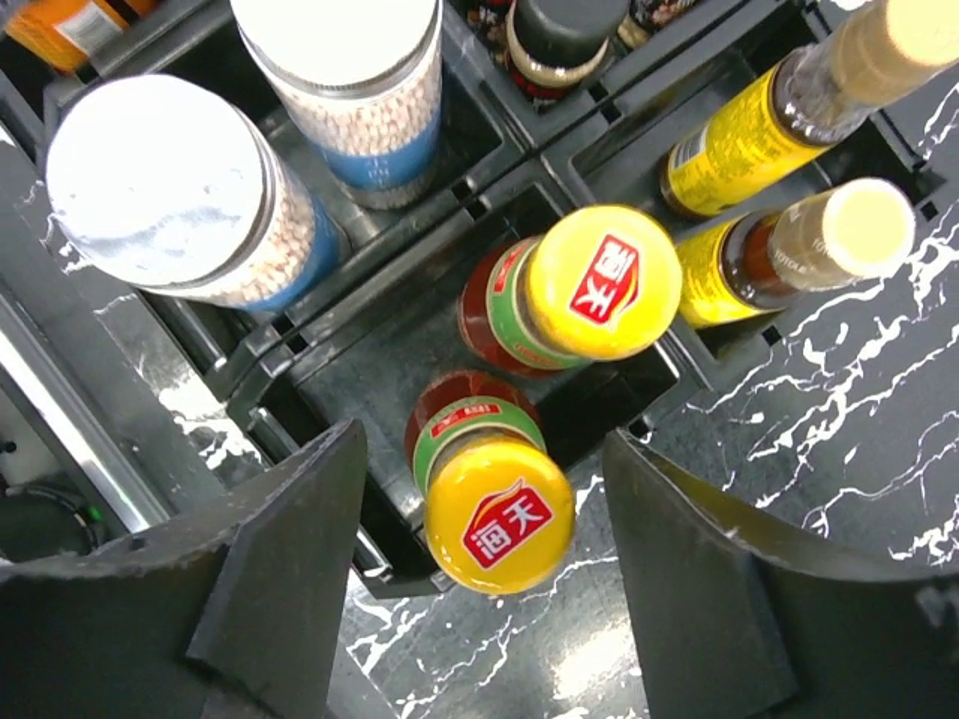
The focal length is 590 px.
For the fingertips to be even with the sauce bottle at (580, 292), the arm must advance 0.4 inches.
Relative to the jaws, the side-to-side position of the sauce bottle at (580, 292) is 0.8 inches right.
